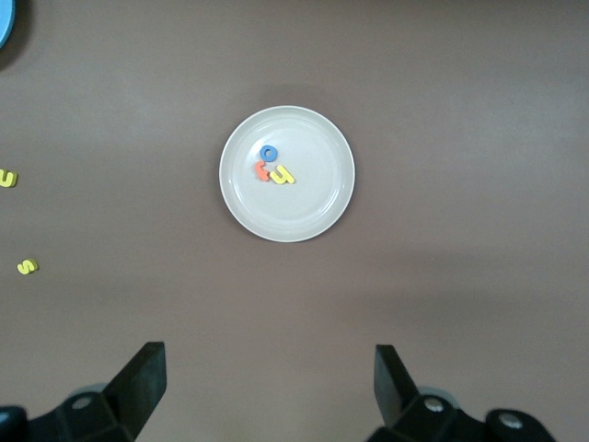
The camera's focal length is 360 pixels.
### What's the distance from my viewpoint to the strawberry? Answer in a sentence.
I can't see the strawberry here.

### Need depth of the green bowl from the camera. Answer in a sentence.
This photo doesn't show any green bowl.

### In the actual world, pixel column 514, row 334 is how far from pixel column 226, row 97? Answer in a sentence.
distance from pixel column 514, row 334 to pixel column 226, row 97 is roughly 59.5 cm

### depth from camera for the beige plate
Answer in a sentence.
From where the picture was taken, the beige plate is about 54.6 cm away.

